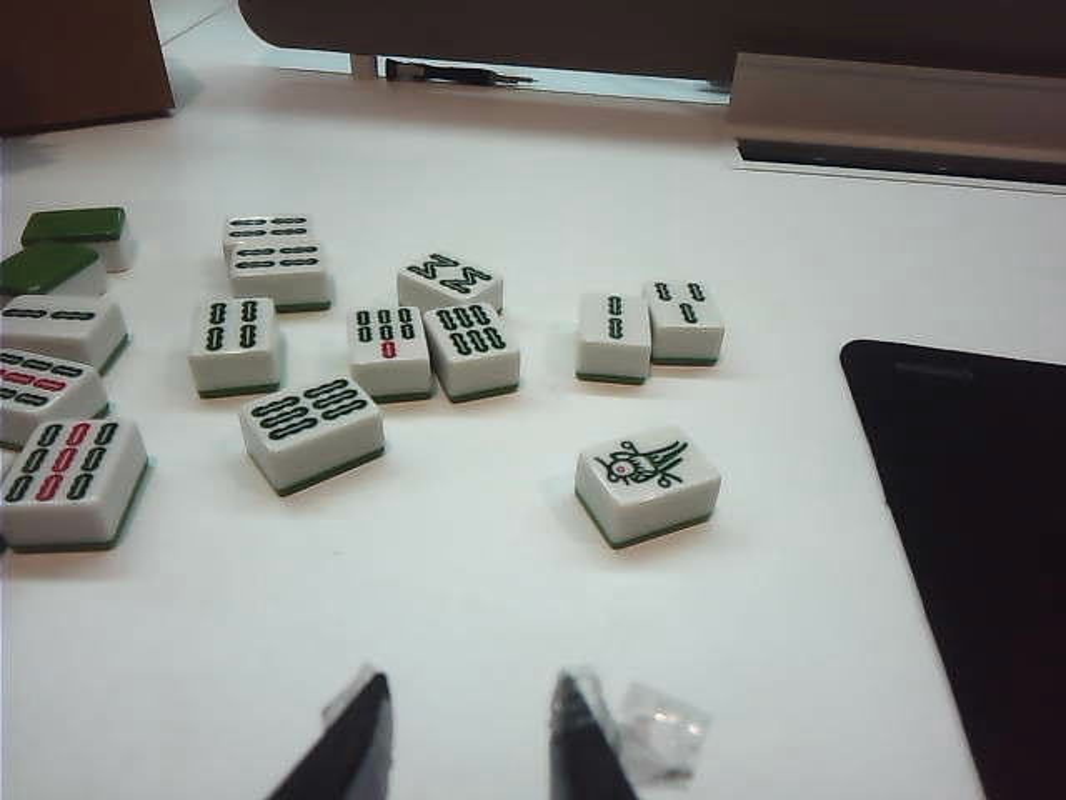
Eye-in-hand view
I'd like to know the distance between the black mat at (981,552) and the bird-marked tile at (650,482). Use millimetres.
123 mm

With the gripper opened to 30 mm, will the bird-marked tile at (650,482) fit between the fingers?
no

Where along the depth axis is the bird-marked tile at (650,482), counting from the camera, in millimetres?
264 mm

